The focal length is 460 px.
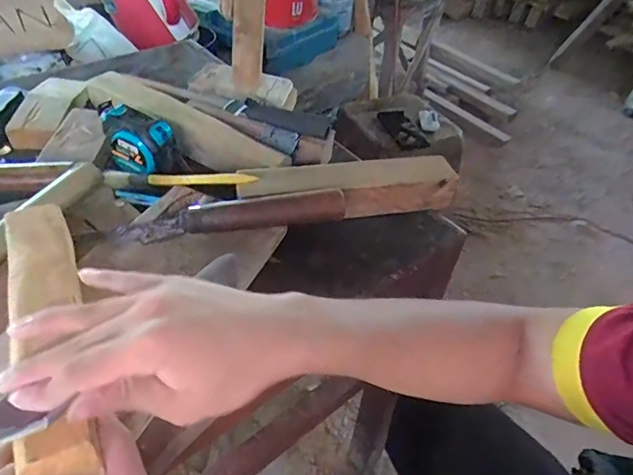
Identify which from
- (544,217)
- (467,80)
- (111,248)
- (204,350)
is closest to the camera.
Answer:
(204,350)

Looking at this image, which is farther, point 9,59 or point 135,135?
point 9,59

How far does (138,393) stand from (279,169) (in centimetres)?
30.2

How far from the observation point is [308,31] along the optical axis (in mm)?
1051

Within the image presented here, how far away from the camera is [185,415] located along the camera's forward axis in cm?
25.1

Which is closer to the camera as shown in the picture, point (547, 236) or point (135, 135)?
point (135, 135)

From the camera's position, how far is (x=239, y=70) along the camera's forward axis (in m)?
0.619

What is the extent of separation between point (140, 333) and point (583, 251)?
1.763 meters

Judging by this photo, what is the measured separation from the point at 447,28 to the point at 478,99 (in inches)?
14.62

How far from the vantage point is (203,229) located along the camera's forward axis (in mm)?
427

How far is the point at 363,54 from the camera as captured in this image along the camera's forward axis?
124.1cm

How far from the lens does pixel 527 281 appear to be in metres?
1.586

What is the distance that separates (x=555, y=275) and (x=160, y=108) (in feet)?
4.993

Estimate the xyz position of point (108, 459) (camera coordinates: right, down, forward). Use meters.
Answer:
(-0.121, 0.129, 0.267)

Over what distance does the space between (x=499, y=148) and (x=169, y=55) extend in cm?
167.1

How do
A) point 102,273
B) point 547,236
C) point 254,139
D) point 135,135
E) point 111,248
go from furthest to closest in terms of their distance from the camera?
1. point 547,236
2. point 254,139
3. point 135,135
4. point 111,248
5. point 102,273

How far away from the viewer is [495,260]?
60.71 inches

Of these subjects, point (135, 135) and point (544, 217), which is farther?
point (544, 217)

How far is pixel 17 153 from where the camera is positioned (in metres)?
0.551

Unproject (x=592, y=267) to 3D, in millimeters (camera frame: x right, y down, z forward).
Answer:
(999, 108, 1668)

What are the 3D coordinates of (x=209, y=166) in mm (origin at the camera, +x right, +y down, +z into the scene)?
(-129, -86, 553)

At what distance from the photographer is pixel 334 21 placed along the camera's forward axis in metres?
1.120

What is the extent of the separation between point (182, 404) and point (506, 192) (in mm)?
2156
